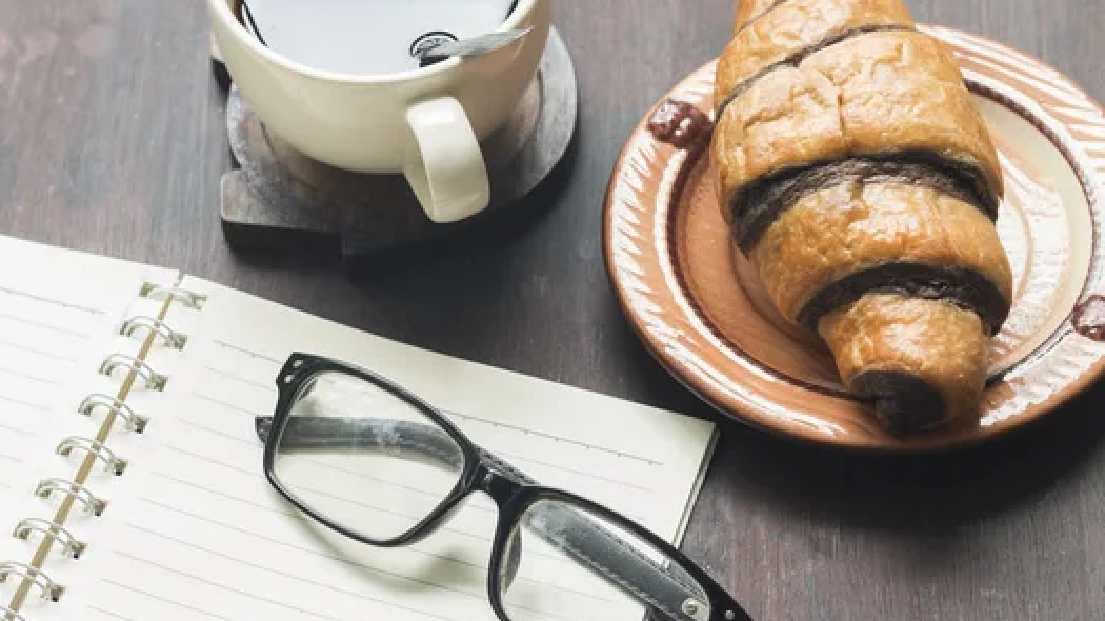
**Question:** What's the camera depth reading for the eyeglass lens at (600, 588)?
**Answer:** 581 mm

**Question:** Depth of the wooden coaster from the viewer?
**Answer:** 635 mm

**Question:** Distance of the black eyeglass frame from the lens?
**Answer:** 583 mm

